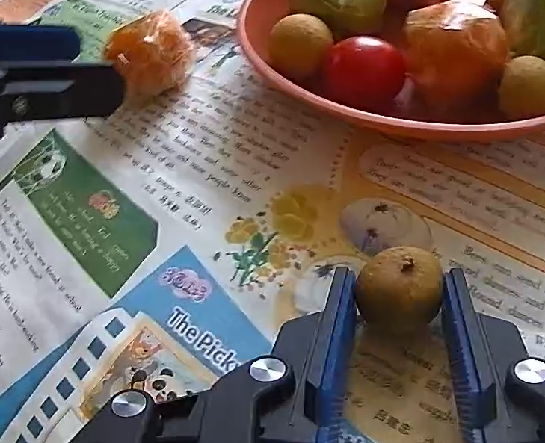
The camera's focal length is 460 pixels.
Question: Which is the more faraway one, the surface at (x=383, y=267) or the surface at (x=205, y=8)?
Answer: The more distant is the surface at (x=205, y=8).

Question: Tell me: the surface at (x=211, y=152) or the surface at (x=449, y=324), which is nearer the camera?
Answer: Should be the surface at (x=449, y=324).

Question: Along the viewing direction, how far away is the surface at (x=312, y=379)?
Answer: That's 8 cm.

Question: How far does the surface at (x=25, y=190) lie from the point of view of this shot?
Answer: Approximately 20 cm.

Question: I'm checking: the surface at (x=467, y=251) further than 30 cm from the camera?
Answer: no

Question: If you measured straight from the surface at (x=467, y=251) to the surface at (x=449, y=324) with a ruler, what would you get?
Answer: ~4 cm

